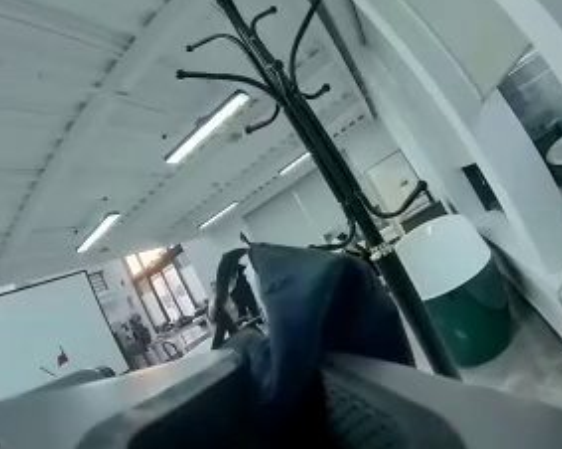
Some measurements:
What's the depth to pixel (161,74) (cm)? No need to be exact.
roughly 240 cm
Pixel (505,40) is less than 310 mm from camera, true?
no
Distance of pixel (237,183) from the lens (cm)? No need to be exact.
roughly 453 cm
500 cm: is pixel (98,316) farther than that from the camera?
no
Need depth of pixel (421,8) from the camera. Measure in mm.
roughly 1019 mm
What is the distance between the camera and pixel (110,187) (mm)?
roughly 3706 mm
